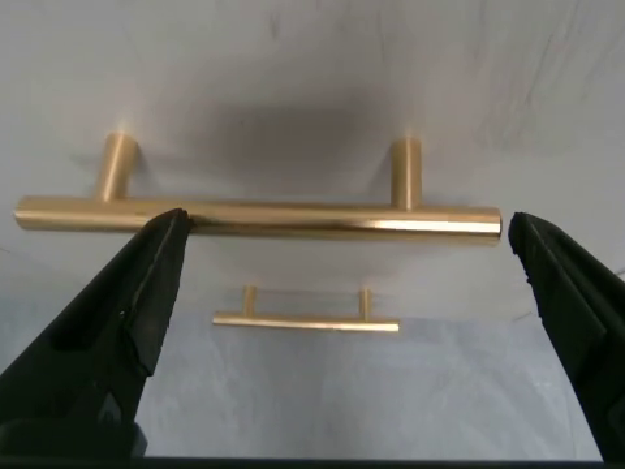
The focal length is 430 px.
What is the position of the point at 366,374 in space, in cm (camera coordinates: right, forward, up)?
(5.7, 45.1, -14.9)

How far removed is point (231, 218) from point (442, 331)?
0.376 metres

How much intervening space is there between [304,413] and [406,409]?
4.22 inches

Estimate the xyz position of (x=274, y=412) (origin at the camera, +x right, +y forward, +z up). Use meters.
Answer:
(-0.041, 0.449, -0.188)

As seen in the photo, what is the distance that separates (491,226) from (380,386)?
35.4 cm

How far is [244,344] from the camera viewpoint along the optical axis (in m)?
0.473

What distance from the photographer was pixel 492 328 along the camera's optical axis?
45.1cm

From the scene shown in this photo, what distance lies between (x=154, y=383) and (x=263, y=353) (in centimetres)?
12.4

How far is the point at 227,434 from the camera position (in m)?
0.447

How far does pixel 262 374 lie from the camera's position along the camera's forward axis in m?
0.461

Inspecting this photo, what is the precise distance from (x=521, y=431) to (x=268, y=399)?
261 millimetres

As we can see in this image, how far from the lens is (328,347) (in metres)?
0.462

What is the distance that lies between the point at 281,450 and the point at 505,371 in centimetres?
24.7

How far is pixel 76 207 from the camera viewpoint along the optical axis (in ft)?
0.460

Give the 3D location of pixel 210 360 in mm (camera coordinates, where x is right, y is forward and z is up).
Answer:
(-113, 471, -139)

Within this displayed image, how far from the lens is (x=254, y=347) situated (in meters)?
0.470

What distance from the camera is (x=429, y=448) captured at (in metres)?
0.430

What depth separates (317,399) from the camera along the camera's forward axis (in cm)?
44.9
